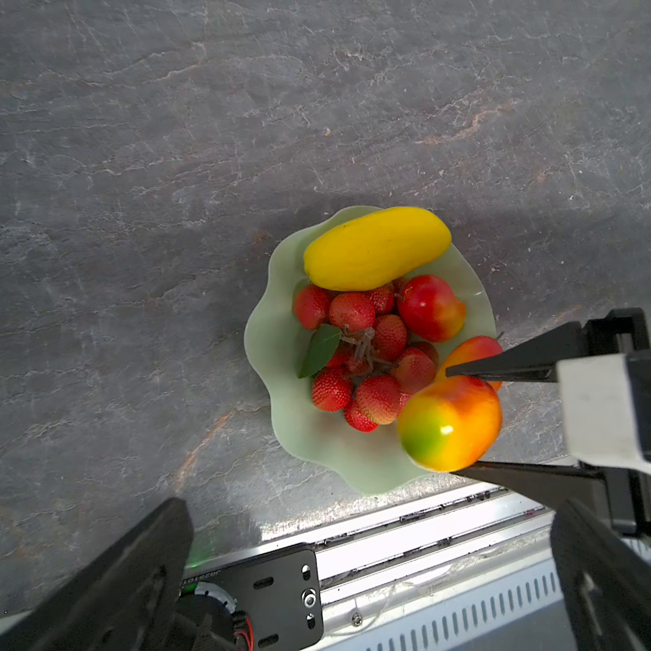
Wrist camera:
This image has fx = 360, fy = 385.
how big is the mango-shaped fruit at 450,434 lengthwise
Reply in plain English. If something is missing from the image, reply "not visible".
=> It measures roughly 6.2 centimetres.
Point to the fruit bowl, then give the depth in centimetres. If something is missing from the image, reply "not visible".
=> 278,338, 29.9 centimetres
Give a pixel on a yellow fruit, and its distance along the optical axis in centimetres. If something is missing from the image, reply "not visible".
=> 377,248, 28.3 centimetres
